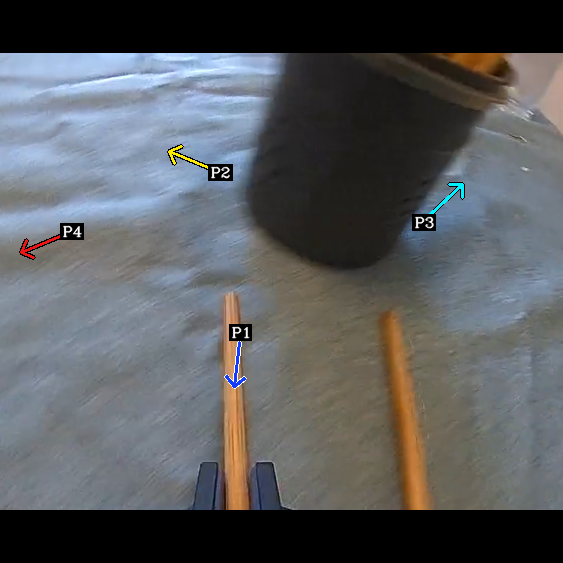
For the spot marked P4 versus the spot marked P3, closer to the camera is the spot marked P4.
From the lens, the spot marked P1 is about 138 millimetres away.
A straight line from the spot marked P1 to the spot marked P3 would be 200 millimetres long.
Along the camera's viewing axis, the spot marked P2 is 207 millimetres out.
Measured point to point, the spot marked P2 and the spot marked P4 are 88 millimetres apart.
